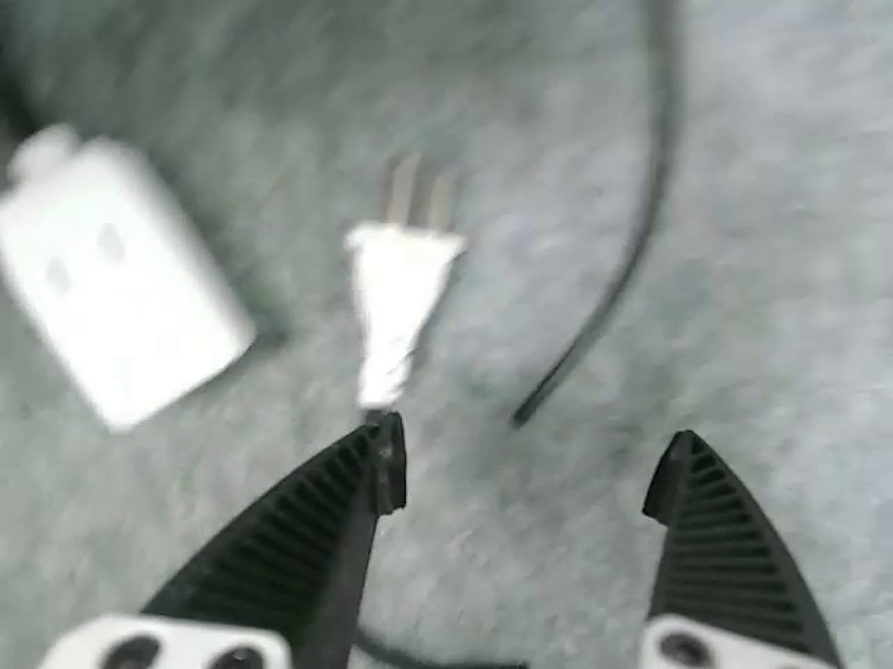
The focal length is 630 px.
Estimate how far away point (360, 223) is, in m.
0.15
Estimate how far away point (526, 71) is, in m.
0.14
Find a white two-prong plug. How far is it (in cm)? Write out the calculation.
Position in the image: (401, 258)
Edge pixels: (353, 266), (436, 302)
Span in pixels = √((436 - 353)² + (302 - 266)²) = 90 px
Real span ≈ 2.2 cm
Depth = focal length × real span / span in pixels = 630 × 2.2 / 90 = 15.4 cm
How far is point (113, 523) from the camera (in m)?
0.16
